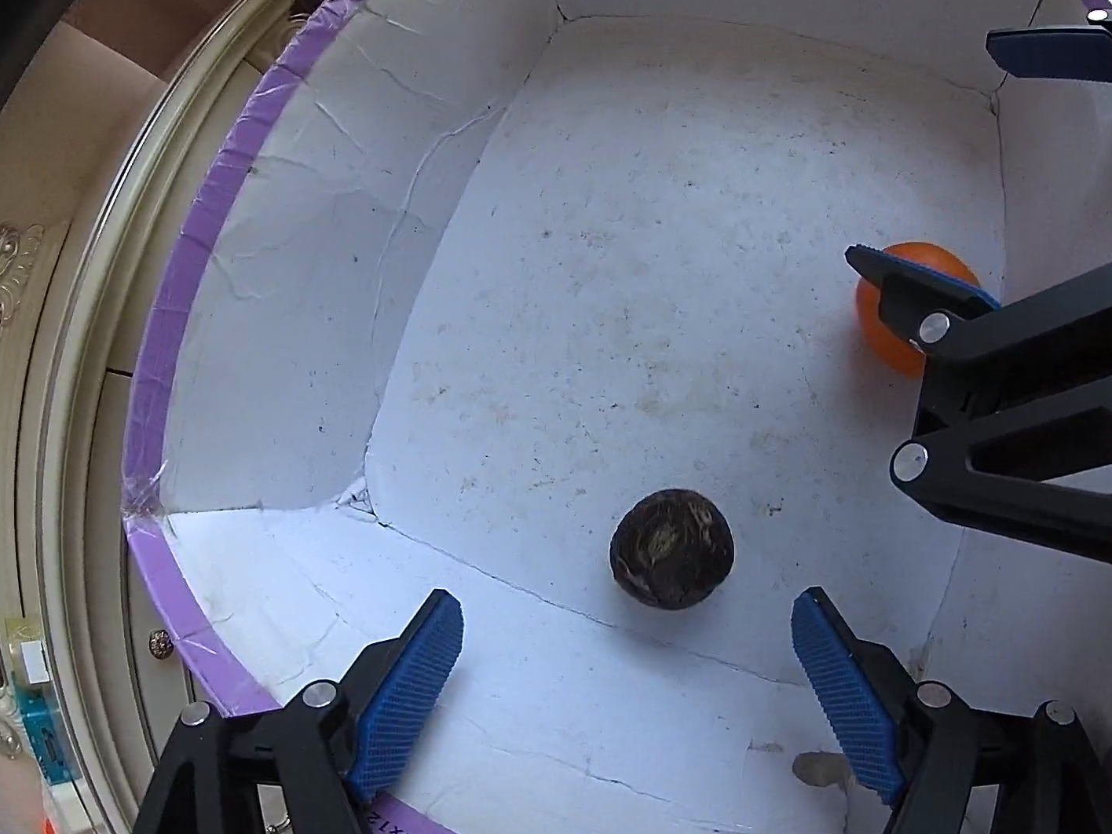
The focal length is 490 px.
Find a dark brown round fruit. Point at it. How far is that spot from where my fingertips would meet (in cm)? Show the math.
Where the fingertips would meet: pixel (627, 596), depth ≈ 13.1 cm
Dark brown round fruit: pixel (671, 550), depth ≈ 13.6 cm
Forward = object depth - fingertip depth = 13.6 - 13.1 = 0.5 cm
Right of the fingertips ≈ 1.3 cm
Down from the fingertips ≈ -1.2 cm
Distance = √(forward² + right² + down²) = √(0.5² + 1.3² + (-1.2)²) = 1.8 cm
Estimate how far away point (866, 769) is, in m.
0.068
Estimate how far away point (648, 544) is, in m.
0.138
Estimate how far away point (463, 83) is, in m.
0.156
